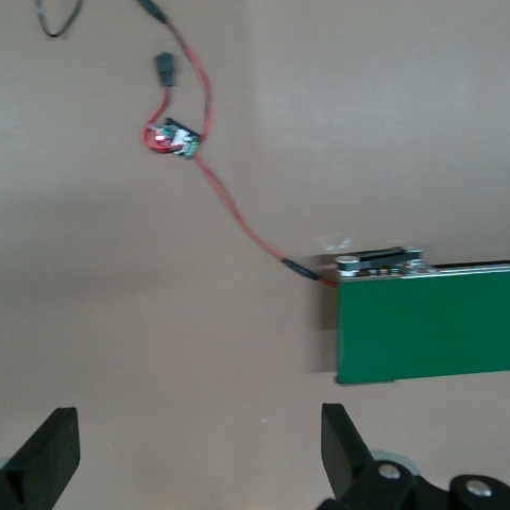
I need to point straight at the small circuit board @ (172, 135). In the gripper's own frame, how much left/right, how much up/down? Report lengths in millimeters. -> Left by 62 millimeters; up by 188 millimeters.
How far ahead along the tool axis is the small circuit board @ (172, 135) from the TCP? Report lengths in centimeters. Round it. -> 38 centimeters.
